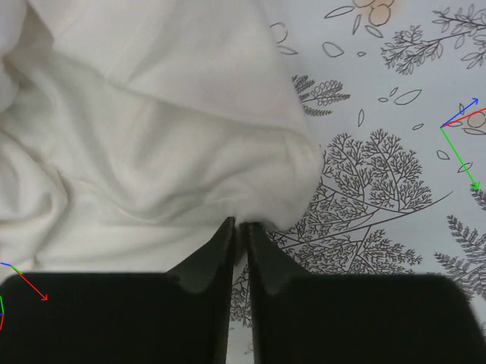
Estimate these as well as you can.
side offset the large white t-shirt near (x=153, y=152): left: 4.2 cm
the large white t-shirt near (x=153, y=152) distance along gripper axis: 2.4 cm
